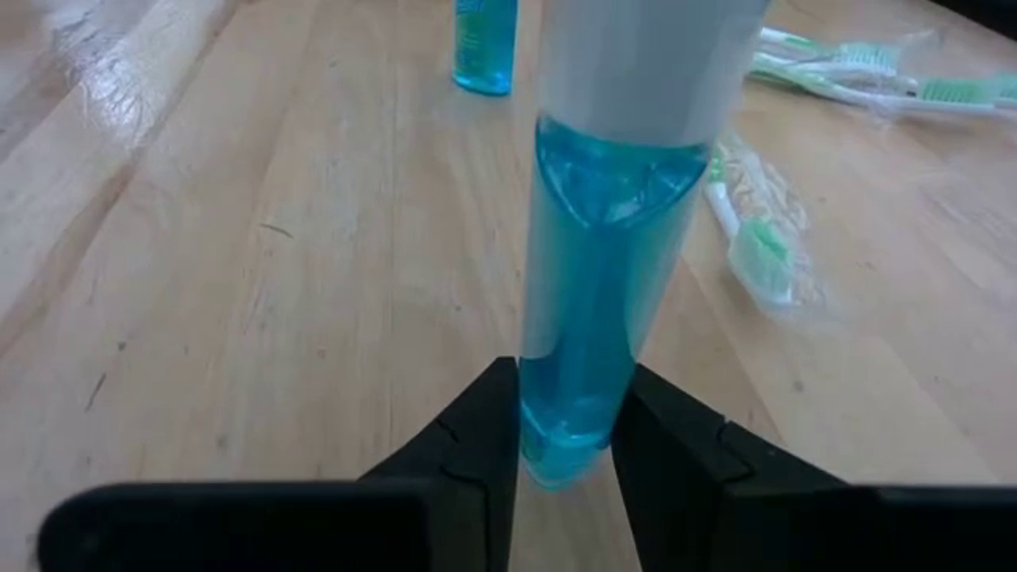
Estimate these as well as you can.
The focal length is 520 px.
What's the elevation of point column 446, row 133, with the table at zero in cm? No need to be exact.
0
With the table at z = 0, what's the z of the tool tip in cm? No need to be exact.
2
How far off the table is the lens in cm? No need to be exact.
11
